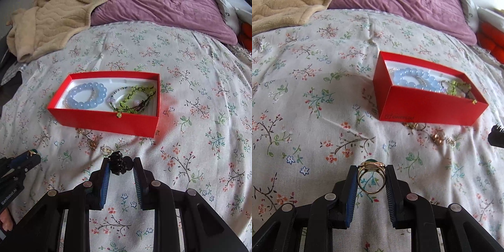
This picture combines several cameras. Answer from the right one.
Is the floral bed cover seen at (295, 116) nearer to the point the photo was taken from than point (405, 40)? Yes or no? Yes.
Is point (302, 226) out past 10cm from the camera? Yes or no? No.
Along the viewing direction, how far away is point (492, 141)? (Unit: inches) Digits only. 5.2
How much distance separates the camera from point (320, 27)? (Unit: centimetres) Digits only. 30.3
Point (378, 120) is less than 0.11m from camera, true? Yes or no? No.
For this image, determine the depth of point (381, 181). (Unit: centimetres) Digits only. 13.7
